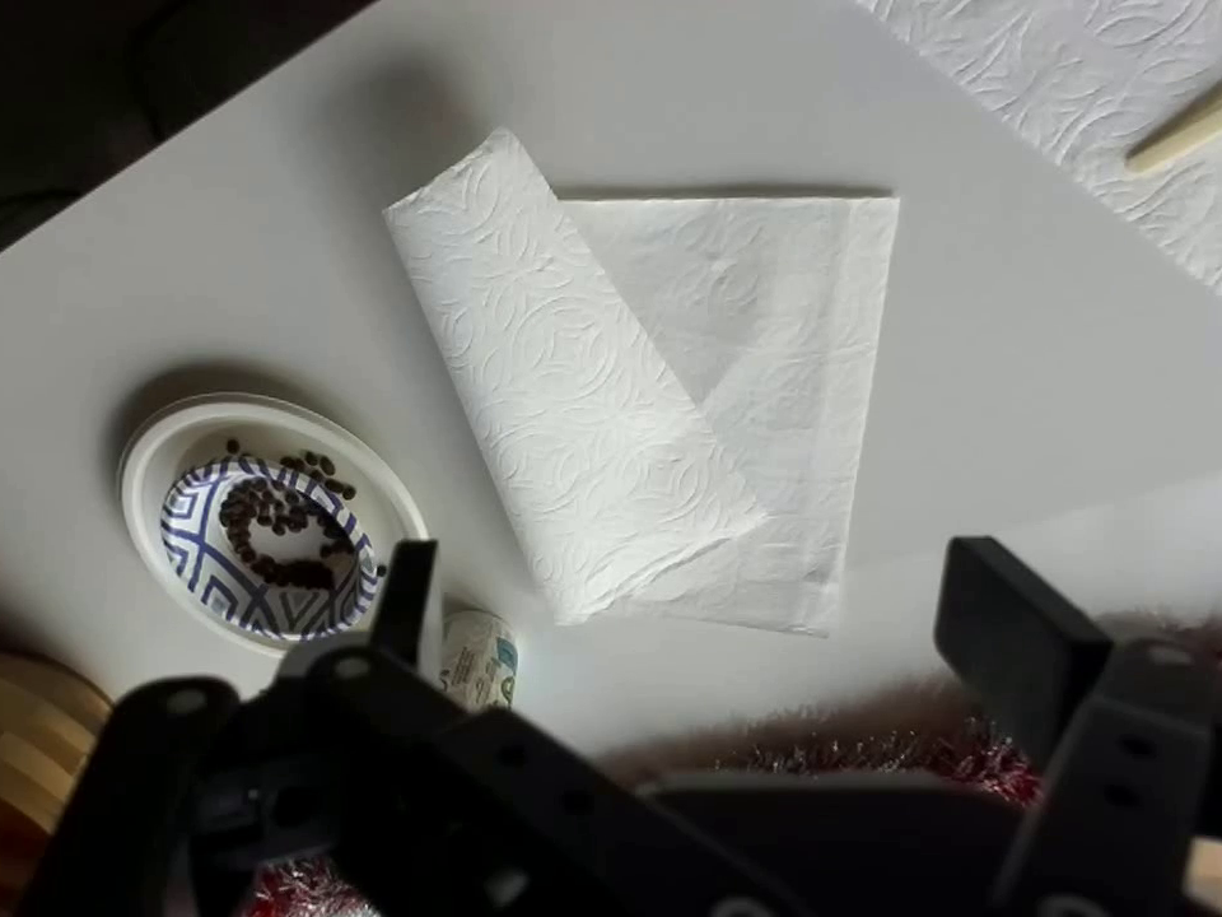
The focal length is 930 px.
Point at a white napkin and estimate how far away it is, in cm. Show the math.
Position in the image: (657, 326)
Edge pixels: (580, 621), (643, 200)
Size in pixels = √((643 - 580)² + (621 - 200)²) = 426 px
True size ≈ 25.1 cm
Distance = focal length · true size / size in pixels = 930 · 25.1 / 426 = 54.8 cm
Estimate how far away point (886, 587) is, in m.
0.58
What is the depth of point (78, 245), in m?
0.56
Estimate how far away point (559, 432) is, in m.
0.53
